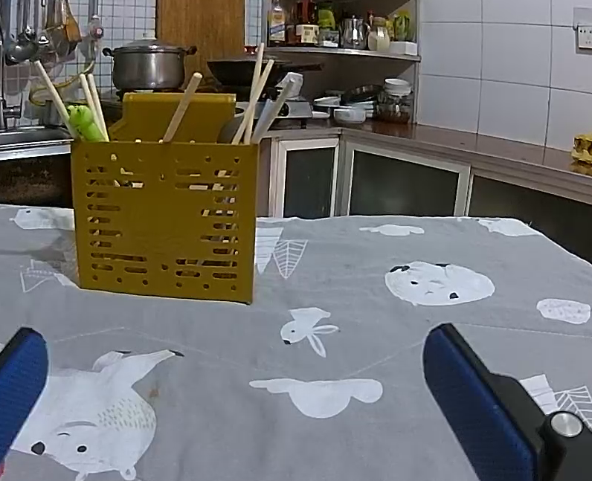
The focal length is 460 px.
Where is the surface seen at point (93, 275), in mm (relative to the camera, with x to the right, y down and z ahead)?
(-171, 32, 364)

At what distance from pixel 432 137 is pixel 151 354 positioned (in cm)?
149.8

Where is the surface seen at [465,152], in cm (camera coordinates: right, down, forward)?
(52.6, -25.5, 132.2)

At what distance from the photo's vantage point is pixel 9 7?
3.955ft

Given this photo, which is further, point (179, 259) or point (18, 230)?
point (18, 230)

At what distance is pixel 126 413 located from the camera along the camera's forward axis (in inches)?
9.10

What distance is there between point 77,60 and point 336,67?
122.8 centimetres

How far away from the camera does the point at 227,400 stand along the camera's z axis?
0.841 feet

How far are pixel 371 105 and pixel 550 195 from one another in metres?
1.125

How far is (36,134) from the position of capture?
1.248 meters

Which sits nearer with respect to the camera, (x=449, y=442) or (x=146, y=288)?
(x=449, y=442)

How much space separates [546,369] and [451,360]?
254 mm

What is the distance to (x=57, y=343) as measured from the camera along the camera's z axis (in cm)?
28.3

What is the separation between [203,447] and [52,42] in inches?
62.42

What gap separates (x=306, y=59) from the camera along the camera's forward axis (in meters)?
2.060

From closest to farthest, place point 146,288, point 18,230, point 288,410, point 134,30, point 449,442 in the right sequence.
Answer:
1. point 449,442
2. point 288,410
3. point 146,288
4. point 18,230
5. point 134,30

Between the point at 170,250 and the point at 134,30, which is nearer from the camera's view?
the point at 170,250

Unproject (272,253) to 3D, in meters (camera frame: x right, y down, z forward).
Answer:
(-0.024, 0.013, 0.467)

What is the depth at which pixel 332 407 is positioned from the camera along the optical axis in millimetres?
259

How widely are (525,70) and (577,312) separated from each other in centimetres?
160.7

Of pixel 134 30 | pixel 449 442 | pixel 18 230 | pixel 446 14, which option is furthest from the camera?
pixel 446 14

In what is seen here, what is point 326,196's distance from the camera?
1748 mm

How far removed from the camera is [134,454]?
0.668 ft
